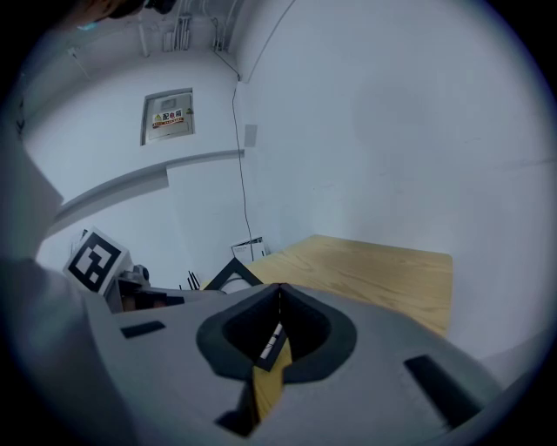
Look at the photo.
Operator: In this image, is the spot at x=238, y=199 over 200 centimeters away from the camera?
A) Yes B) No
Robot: B)
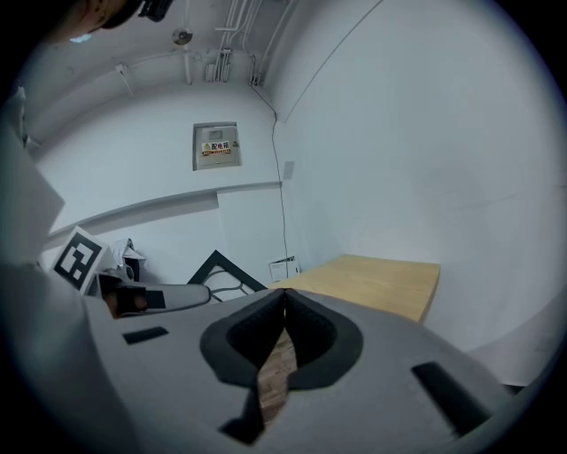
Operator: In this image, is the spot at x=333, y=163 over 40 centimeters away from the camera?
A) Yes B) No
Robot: A)
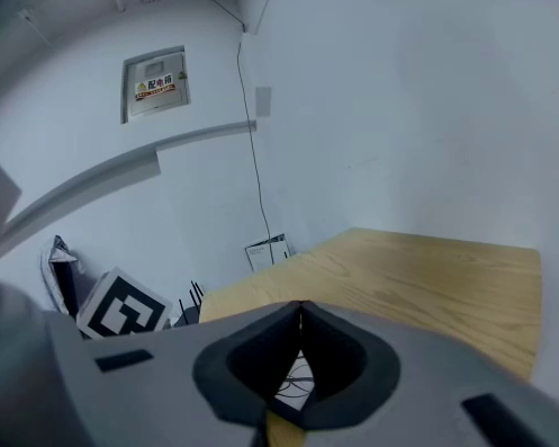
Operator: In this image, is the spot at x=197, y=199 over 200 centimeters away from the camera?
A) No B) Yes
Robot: A)
